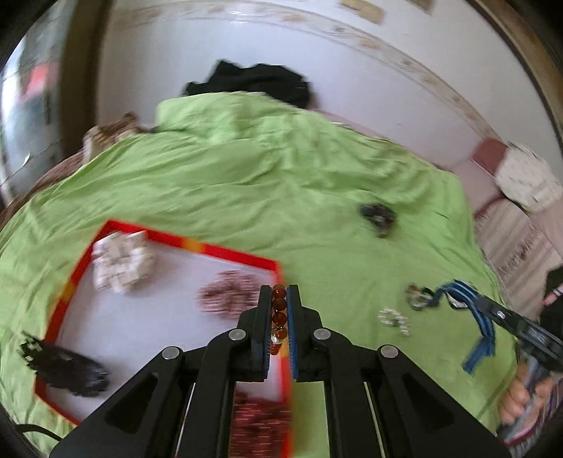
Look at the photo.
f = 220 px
Report the point-to-point distance between point (298, 92) and the checked scrunchie located at (229, 294). Measure in inches. Return JSON. Answer: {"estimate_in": 26}
Camera-to-white scrunchie located at (121, 262) range? Measure in inches. Return JSON. Answer: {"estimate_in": 8}
Distance, the red-rimmed tray located at (225, 252) to point (126, 370)? Measure in inches. Return JSON. Answer: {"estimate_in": 8}
how much deeper in the frame is the checked scrunchie located at (229, 294) than the dark red scrunchie located at (260, 419)
Measure in inches. Return JSON. Answer: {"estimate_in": 4}
What's the z-distance of point (286, 134) from the camera? Measure in inches. Return JSON. Answer: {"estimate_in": 20}
please estimate depth for the green bedsheet located at (246, 176)
Measure in inches. Return JSON. Answer: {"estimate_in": 19}
Estimate the camera's range to the red-rimmed tray located at (225, 252). Measure in inches. Return JSON. Answer: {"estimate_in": 11}
